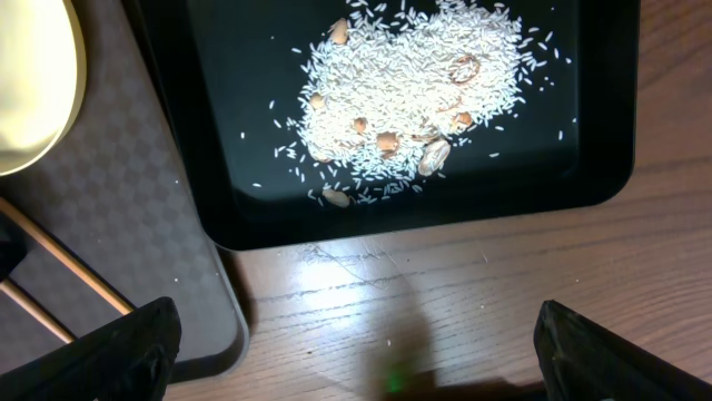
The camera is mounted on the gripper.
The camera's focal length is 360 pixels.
Tell me the sideways distance I'd have to cover to line up with the black tray at x=226, y=68. Report lengths in centimeters.
Answer:
8.8cm to the left.
wrist cam: the black tray at x=226, y=68 above or below the jaws' center line, how far
Report lengths in centimeters.
Answer:
5.0cm up.
